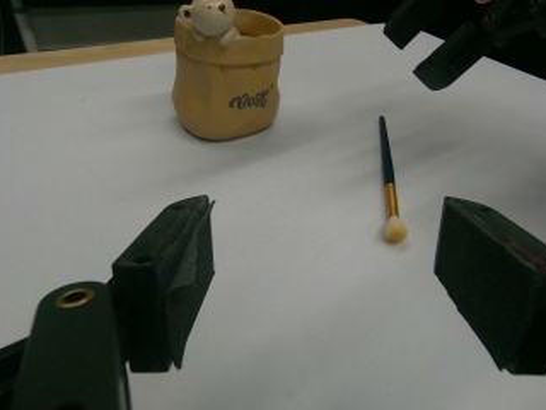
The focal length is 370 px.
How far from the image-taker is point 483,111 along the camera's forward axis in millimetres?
389

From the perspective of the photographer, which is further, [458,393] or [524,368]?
[458,393]

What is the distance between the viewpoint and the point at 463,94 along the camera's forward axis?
420mm

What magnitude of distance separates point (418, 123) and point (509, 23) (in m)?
0.17

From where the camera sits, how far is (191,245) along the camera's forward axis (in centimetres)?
8.4

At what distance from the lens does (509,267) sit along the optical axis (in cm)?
7.0

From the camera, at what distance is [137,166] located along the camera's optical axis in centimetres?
25.6

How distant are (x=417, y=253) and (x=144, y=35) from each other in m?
1.71

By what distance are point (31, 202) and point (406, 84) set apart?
1.281ft

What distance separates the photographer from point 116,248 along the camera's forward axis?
0.652 ft

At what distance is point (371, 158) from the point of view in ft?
0.97

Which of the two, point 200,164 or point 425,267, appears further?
point 200,164

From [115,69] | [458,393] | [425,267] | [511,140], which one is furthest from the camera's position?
[115,69]

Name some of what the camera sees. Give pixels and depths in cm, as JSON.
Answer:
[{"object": "brush", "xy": [389, 180], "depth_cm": 26.1}, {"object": "cup", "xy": [224, 84], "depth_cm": 25.7}]

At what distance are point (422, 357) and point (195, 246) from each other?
0.434 ft

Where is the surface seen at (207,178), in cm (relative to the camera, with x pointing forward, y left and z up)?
(25.4, 4.4, 1.8)

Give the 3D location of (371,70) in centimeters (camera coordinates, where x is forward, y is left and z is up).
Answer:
(44.8, -12.1, 16.5)

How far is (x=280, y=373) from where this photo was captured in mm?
155
